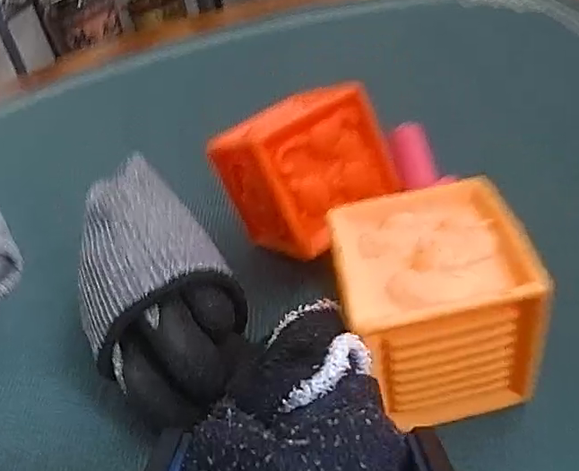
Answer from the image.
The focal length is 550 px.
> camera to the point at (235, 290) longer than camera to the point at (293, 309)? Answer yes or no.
No.
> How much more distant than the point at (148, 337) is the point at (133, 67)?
~35.1 cm.
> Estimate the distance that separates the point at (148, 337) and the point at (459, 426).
~10.5 cm.
